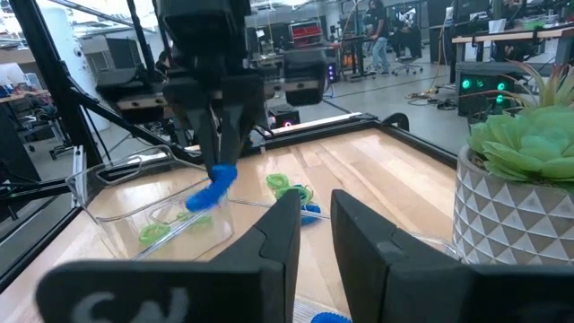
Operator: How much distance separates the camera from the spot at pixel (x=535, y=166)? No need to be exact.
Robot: 0.21 metres
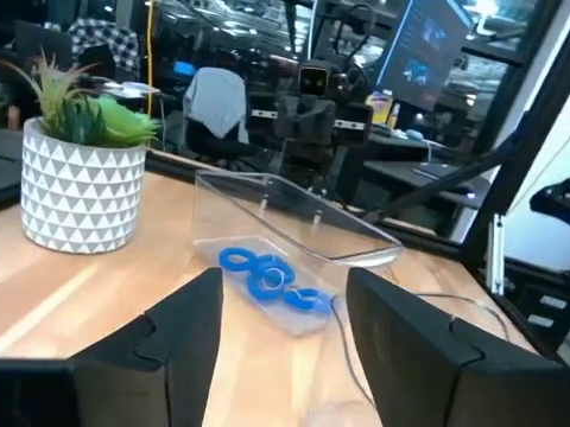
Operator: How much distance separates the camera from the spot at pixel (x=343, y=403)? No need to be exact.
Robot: 0.33 metres
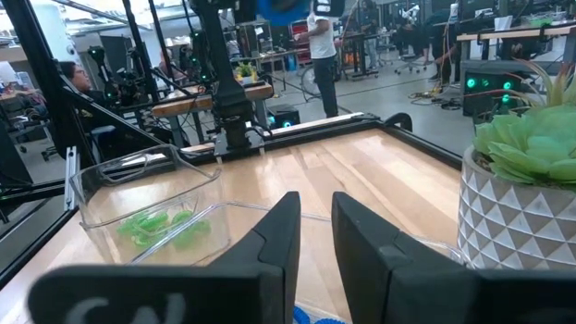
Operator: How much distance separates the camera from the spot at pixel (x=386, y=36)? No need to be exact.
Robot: 4.52 metres
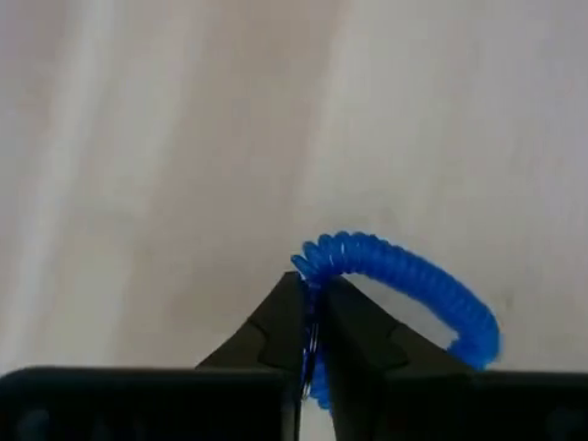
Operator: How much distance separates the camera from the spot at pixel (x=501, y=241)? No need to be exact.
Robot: 0.12 metres
